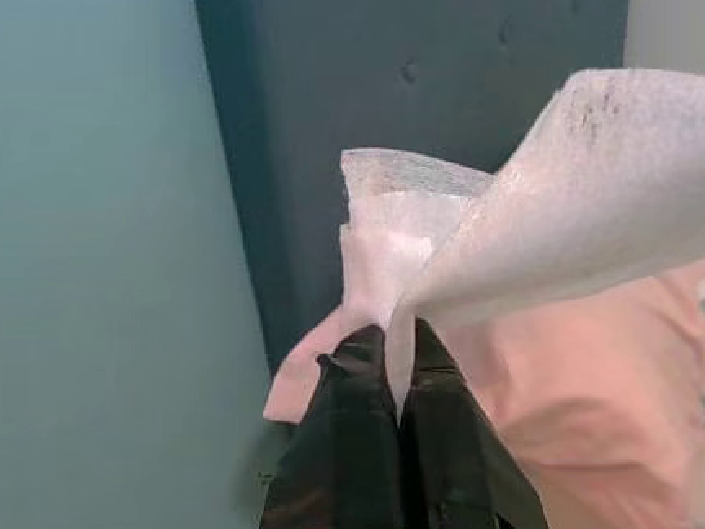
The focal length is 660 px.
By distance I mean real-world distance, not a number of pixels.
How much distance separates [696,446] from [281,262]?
39.0 cm

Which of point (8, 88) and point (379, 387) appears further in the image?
point (8, 88)

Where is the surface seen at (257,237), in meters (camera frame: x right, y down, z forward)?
(-0.098, -0.027, 0.676)

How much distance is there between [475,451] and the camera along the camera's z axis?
0.072 metres

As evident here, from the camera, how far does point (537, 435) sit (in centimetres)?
47.8

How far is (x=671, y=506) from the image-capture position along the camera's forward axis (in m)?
0.454

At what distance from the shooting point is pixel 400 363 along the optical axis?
0.273ft

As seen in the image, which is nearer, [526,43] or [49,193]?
[49,193]

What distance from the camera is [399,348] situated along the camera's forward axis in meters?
0.085

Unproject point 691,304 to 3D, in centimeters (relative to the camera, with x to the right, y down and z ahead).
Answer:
(28.5, 3.4, 56.8)

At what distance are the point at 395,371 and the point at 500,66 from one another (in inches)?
33.27

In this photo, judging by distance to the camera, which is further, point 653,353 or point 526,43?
point 526,43

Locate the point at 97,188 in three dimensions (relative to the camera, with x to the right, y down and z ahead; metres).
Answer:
(-0.223, -0.066, 0.562)

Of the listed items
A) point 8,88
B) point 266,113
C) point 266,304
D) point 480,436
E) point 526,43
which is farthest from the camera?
point 526,43

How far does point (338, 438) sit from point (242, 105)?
55.8 centimetres

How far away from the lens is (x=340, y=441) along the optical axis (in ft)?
0.234

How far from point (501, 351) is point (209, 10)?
38.2 centimetres

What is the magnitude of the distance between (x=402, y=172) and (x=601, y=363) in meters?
0.406

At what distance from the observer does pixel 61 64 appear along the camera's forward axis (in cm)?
51.0

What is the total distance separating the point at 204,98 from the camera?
24.35 inches

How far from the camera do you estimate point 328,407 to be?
0.076 m

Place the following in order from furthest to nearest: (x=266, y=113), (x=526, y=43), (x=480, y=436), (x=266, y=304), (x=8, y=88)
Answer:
(x=526, y=43) → (x=266, y=304) → (x=266, y=113) → (x=8, y=88) → (x=480, y=436)
